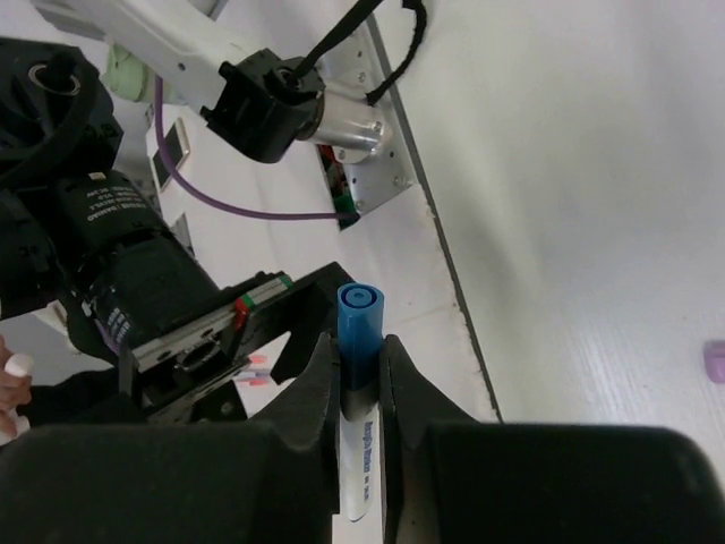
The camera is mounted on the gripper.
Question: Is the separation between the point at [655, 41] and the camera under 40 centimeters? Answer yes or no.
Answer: Yes.

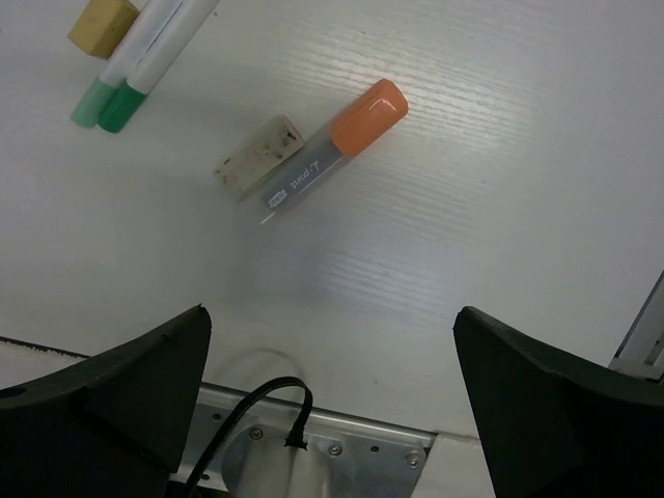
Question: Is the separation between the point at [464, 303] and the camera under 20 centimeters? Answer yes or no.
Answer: No.

